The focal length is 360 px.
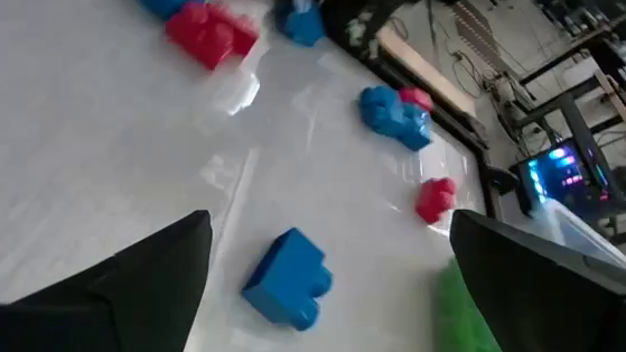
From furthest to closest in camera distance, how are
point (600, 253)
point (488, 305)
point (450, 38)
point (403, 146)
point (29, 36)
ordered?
point (450, 38) > point (403, 146) > point (600, 253) > point (29, 36) > point (488, 305)

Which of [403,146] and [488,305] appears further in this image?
[403,146]

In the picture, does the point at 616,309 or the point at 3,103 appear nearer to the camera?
the point at 616,309

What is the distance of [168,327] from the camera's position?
78mm

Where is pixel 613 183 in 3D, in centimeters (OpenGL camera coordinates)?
(201.3, -4.8, -251.5)

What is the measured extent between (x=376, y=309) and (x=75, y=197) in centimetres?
28.6

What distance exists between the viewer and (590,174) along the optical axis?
2.612 metres

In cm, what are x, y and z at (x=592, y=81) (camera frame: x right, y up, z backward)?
(246.9, 83.7, -328.3)

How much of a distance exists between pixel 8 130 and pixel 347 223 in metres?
0.307

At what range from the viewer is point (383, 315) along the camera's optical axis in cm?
37.2

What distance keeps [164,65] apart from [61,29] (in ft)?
0.285

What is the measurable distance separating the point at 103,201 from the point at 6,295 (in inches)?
3.08

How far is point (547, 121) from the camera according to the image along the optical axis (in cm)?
345.1

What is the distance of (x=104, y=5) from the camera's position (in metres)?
0.332

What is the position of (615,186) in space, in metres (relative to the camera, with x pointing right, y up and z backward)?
(2.011, -0.070, -2.494)

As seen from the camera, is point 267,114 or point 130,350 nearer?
point 130,350

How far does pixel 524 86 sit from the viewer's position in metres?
3.776

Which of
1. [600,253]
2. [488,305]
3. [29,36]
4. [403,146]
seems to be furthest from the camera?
[403,146]

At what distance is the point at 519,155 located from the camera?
3.199 m

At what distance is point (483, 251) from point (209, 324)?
22.3cm

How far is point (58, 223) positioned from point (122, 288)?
0.215 m

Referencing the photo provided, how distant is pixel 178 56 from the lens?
1.180 feet

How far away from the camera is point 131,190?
269 millimetres
